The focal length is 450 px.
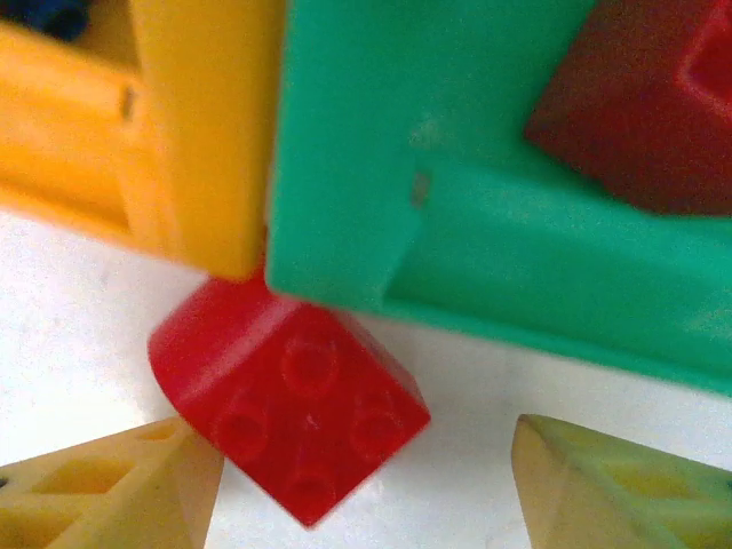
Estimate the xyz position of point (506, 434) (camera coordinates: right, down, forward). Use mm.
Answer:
(32, 36, 102)

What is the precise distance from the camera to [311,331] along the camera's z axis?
7.5 cm

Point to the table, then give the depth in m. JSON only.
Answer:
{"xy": [69, 297], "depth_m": 0.092}

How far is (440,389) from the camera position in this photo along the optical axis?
100mm

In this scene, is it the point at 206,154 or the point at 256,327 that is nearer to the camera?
the point at 206,154

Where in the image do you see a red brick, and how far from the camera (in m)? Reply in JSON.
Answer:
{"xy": [286, 400], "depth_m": 0.076}

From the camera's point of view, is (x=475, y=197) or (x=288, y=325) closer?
(x=475, y=197)

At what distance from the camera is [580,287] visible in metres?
0.05

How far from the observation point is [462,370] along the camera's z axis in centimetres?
9.9

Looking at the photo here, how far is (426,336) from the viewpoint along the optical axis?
98mm

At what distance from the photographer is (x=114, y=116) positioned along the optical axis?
0.04 m

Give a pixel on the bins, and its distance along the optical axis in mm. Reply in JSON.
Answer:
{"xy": [480, 264], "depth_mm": 52}

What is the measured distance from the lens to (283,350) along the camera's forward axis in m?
0.07

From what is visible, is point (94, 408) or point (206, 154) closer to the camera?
point (206, 154)

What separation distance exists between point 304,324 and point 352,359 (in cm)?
1.0

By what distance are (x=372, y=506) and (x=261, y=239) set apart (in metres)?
0.08

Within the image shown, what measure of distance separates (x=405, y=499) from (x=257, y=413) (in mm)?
47

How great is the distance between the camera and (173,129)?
0.04 meters

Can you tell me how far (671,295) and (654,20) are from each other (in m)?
0.03

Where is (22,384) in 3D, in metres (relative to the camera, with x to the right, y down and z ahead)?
(-0.072, 0.023, 0.094)
